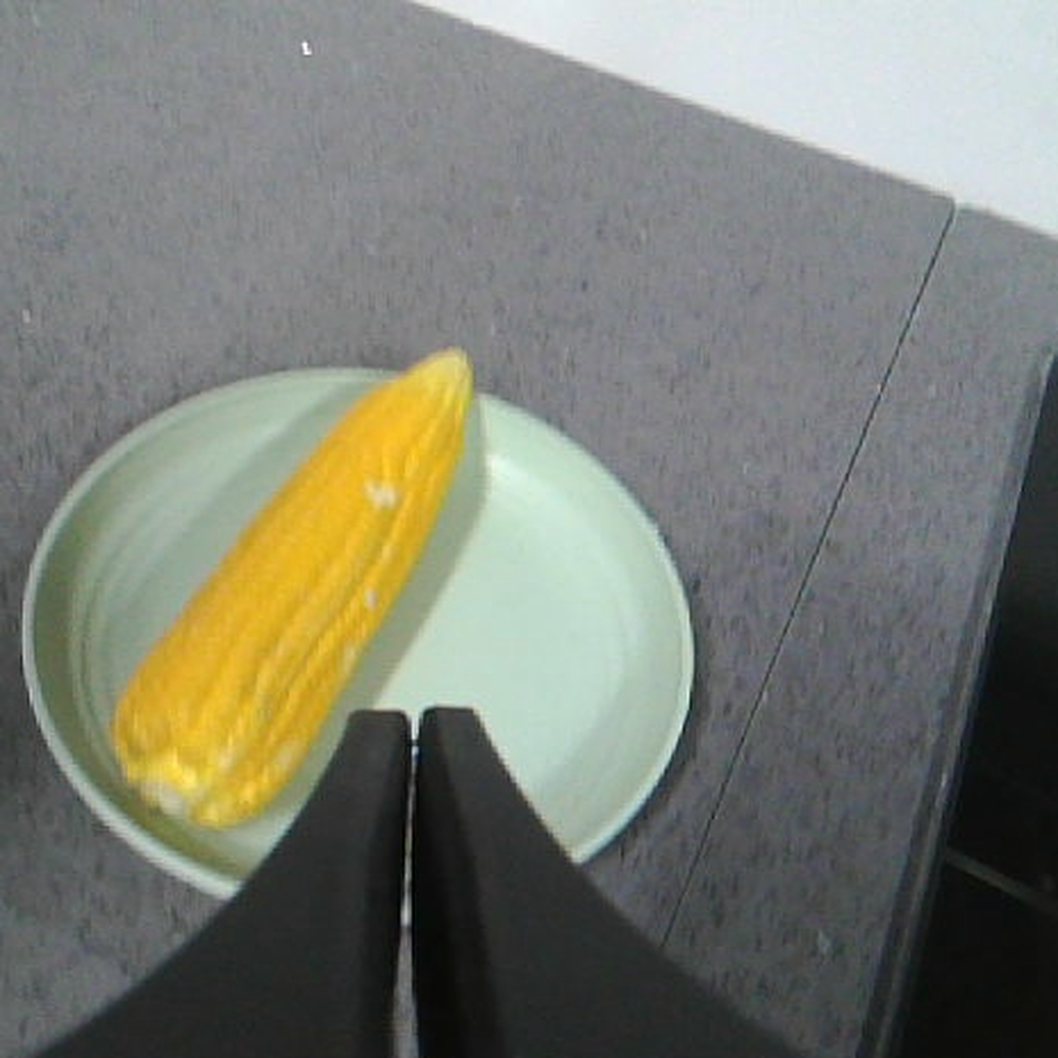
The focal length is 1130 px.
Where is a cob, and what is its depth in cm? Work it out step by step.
Pixel: (301, 588)
Edge pixels: (242, 534), (373, 636)
Apparent size = √((373 - 242)² + (636 - 534)²) = 166 px
Actual size ≈ 4.7 cm
Distance from the camera = focal length × actual size / apparent size = 1130 × 4.7 / 166 = 32.0 cm
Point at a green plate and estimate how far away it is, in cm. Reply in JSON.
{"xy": [579, 592], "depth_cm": 36.6}
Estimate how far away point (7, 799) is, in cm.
30.8
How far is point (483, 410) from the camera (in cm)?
39.4
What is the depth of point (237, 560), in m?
0.314
